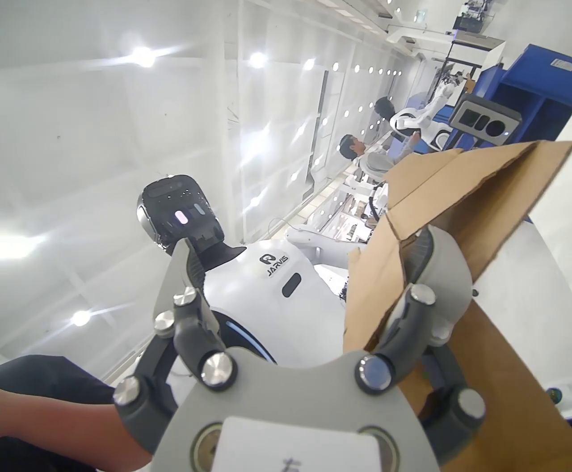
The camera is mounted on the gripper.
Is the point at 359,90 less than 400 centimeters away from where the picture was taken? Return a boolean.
false
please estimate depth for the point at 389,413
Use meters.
0.050 meters
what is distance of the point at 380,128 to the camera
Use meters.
7.234 meters
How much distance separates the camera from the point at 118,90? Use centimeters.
261.9 centimeters
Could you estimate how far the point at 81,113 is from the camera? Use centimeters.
239.7 centimeters
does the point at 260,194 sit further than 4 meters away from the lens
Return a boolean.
true
